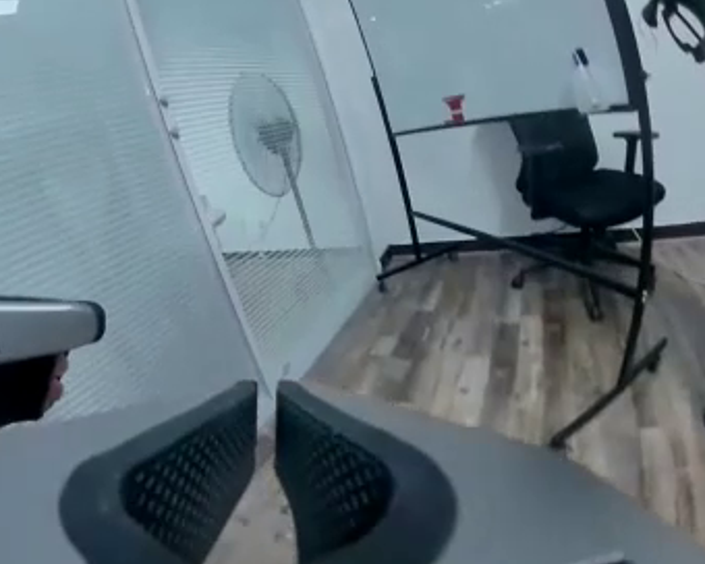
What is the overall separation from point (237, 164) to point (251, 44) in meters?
0.55

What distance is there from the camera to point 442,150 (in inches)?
66.85

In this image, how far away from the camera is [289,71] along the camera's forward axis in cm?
120.0

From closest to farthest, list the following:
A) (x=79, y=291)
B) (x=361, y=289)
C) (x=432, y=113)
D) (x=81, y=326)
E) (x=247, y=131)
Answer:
(x=81, y=326), (x=79, y=291), (x=247, y=131), (x=432, y=113), (x=361, y=289)

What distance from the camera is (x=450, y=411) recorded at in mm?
1041

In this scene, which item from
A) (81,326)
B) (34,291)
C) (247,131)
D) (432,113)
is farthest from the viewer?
(432,113)

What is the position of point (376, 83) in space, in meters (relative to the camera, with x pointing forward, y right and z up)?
(1.391, 0.162, 0.964)

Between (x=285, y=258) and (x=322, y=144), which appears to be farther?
(x=322, y=144)

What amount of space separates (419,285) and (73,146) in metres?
1.67

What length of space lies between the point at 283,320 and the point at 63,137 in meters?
0.98

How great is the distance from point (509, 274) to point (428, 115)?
0.93 meters

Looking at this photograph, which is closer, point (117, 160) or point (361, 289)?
point (117, 160)

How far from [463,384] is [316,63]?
63.02 inches

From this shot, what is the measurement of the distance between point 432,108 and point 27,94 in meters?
1.32

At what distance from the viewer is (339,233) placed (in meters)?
1.57

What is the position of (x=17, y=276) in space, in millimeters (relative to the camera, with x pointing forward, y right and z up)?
(440, -713, -23)

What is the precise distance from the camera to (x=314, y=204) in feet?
4.54

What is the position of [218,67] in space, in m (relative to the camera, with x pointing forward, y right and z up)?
(0.863, -0.438, 0.752)

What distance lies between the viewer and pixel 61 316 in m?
0.12

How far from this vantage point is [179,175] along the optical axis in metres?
0.79

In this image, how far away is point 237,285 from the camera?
102.1cm

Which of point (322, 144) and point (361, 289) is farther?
point (361, 289)

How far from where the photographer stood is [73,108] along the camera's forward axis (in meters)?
0.49
